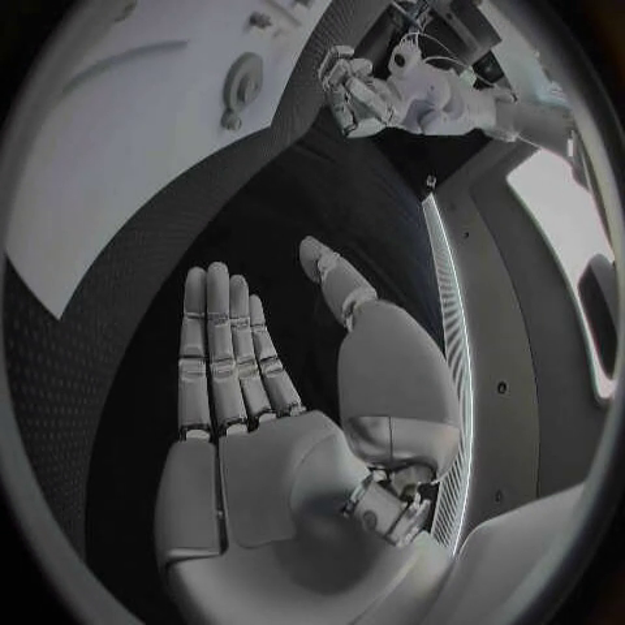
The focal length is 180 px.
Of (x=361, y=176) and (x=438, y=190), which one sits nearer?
(x=361, y=176)

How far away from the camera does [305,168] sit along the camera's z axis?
1.000 m

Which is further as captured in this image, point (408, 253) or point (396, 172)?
point (396, 172)

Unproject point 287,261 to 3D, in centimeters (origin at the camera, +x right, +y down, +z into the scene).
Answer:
(-8.5, -18.1, 76.2)

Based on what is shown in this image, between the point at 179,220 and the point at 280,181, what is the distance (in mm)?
837

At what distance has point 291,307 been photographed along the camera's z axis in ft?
2.291

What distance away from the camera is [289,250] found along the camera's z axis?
2.572 feet

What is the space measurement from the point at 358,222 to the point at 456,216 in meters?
1.688

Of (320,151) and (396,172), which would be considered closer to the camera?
(320,151)

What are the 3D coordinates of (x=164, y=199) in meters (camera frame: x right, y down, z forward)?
(-0.154, -0.098, 0.139)

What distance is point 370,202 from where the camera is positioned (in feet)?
4.250

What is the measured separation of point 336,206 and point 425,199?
2305 millimetres

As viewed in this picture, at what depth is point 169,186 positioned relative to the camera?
13.6cm

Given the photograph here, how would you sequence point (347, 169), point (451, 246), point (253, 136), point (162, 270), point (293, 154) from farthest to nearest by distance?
1. point (451, 246)
2. point (347, 169)
3. point (293, 154)
4. point (253, 136)
5. point (162, 270)

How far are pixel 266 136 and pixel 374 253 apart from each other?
3.298 ft

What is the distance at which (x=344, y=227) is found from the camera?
103.3 cm

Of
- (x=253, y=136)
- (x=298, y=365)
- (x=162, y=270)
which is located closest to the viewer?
(x=162, y=270)

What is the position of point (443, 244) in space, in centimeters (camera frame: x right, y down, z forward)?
(173.0, -69.0, 176.8)

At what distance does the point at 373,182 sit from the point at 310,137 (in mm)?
688

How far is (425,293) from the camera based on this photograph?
1423 mm

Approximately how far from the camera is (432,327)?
4.444 ft

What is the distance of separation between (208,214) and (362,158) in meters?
1.837

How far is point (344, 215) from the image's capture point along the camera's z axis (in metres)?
1.064
